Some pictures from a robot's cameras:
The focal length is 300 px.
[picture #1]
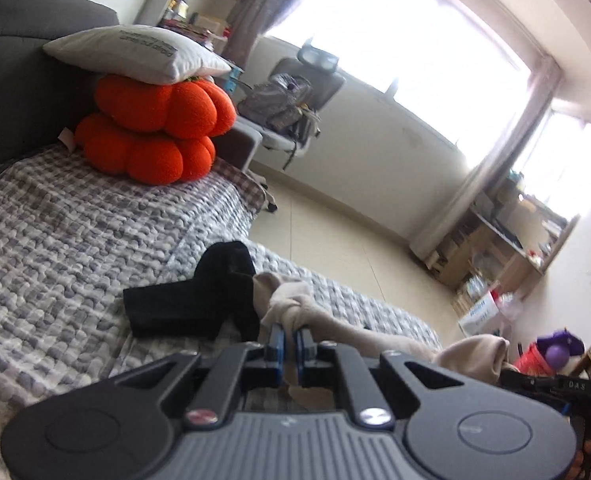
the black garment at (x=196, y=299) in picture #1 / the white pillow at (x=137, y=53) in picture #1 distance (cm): 49.0
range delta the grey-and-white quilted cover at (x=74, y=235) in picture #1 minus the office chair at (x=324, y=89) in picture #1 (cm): -134.6
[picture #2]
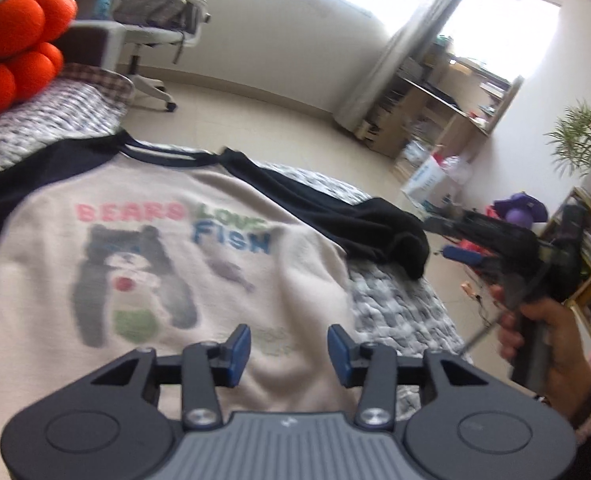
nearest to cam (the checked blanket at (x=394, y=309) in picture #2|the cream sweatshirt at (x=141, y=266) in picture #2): cream sweatshirt
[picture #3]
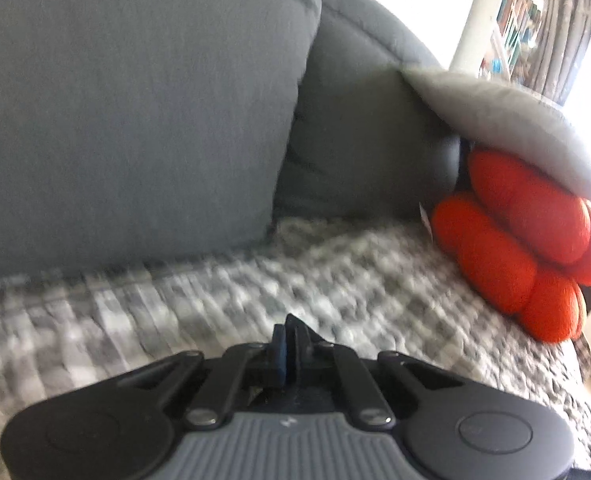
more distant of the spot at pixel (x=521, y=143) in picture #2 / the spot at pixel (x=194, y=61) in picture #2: spot at pixel (x=194, y=61) in picture #2
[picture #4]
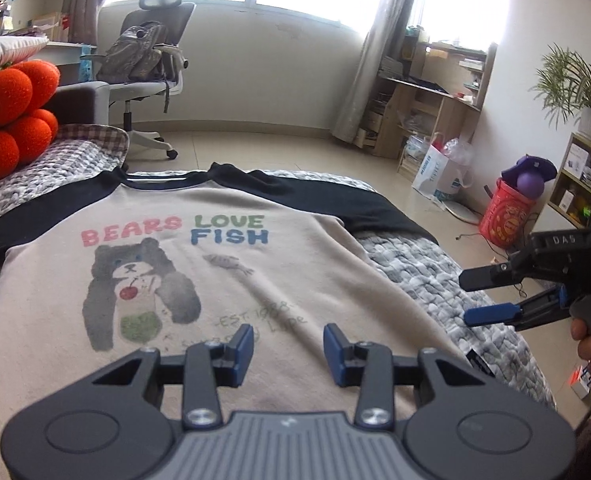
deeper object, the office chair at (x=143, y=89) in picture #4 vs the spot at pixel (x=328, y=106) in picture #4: spot at pixel (x=328, y=106) in picture #4
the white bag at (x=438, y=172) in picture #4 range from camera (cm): 172.4
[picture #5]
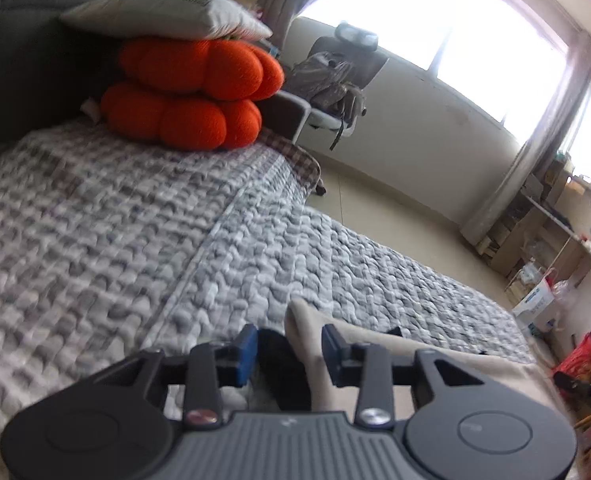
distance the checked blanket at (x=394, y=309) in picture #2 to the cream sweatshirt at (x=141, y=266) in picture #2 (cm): 26.4
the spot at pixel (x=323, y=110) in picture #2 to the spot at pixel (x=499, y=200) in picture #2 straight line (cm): 163.1
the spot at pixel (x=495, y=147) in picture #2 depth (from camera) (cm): 162.9
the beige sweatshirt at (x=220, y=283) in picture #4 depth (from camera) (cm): 24.1
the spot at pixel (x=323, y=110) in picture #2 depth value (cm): 241.9
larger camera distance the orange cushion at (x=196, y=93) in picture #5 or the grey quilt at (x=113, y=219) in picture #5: orange cushion
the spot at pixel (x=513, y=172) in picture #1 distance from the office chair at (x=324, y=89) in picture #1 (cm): 201.6
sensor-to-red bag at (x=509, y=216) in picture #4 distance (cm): 139.0
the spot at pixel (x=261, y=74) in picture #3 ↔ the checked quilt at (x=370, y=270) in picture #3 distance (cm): 20.5
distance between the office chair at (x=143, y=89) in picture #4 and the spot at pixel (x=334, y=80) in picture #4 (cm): 166.9
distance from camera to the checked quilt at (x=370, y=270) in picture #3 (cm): 28.5
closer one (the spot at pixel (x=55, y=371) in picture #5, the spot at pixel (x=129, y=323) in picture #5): spot at pixel (x=55, y=371) in picture #5
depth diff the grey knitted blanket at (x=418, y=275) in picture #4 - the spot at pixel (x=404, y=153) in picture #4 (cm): -178.1
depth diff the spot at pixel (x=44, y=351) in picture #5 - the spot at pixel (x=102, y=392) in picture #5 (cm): 8.5
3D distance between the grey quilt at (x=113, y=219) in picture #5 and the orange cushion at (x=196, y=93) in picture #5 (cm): 33.7
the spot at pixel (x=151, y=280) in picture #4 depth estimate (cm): 22.6
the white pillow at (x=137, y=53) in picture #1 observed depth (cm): 43.7
